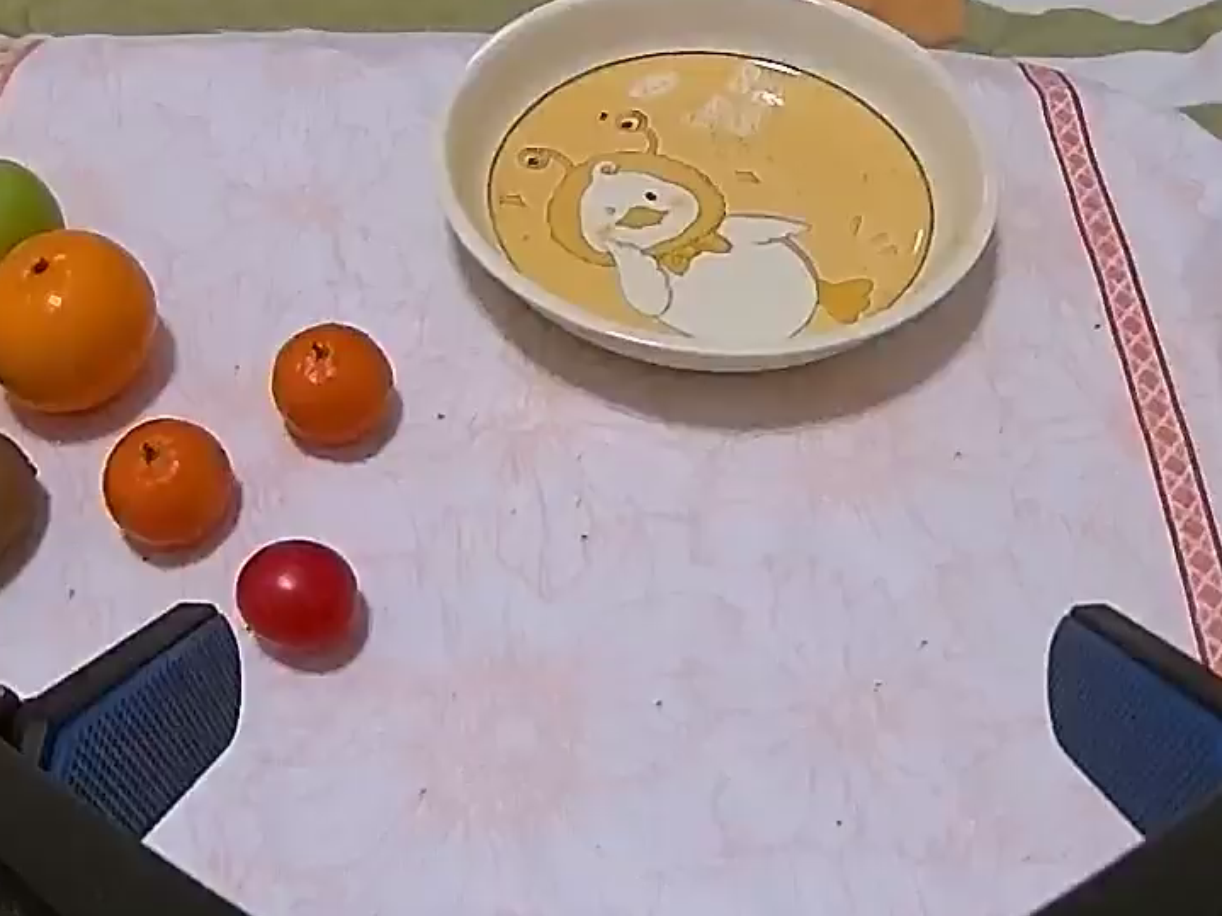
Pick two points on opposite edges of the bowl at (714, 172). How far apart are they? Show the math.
Actual size ≈ 19.5 cm
Edges: (441, 174), (990, 174)
Size in pixels = 990 − 441 = 549 px
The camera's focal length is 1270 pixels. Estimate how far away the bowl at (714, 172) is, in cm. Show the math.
Distance from the camera = focal length × actual size / size in pixels = 1270 × 19.5 / 549 = 45.1 cm
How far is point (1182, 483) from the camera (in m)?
0.391
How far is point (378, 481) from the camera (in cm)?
38.2
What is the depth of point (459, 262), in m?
0.442
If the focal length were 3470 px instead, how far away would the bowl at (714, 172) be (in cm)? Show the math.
Distance from the camera = focal length × actual size / size in pixels = 3470 × 19.5 / 549 = 123.3 cm
